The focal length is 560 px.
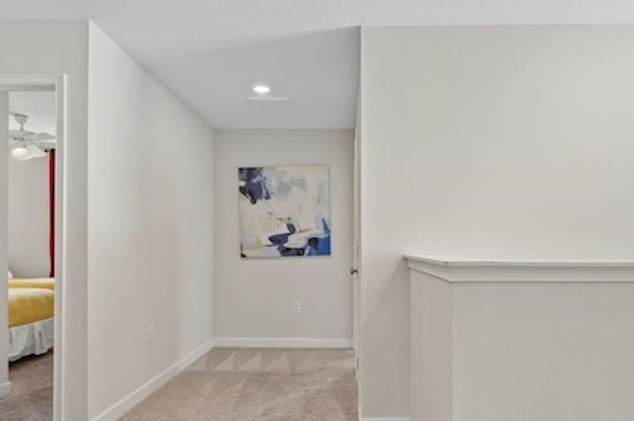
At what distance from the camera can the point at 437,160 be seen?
308 centimetres

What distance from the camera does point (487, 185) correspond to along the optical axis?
3058 mm

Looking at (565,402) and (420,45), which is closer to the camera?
(565,402)

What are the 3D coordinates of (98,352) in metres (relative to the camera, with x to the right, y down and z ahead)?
(-1.20, 0.78, 3.09)

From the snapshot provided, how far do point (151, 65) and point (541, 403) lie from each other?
3.20 m

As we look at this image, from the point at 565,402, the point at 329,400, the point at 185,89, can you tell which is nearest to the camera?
the point at 565,402

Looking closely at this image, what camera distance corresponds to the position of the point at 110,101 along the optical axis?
334 centimetres

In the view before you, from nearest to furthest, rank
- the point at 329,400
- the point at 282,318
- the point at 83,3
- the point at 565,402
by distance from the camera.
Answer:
the point at 565,402 < the point at 83,3 < the point at 329,400 < the point at 282,318

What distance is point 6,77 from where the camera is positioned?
10.1ft

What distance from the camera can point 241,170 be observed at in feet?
19.2

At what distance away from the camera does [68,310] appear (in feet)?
9.79

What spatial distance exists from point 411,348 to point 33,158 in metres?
6.15

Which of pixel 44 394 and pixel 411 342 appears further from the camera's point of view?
pixel 44 394

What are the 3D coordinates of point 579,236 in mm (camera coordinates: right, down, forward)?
(1437, 145, 3008)

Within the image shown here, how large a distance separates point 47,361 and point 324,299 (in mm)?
2615

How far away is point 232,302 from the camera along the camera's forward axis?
5.78 meters

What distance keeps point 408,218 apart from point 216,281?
3.23 meters

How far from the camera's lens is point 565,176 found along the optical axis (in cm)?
304

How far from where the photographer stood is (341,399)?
144 inches

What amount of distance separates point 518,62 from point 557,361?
6.06 ft

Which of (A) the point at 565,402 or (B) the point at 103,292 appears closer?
(A) the point at 565,402

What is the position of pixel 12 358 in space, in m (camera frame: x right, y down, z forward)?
(-2.60, 1.27, 4.83)

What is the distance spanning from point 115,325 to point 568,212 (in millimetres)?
2668
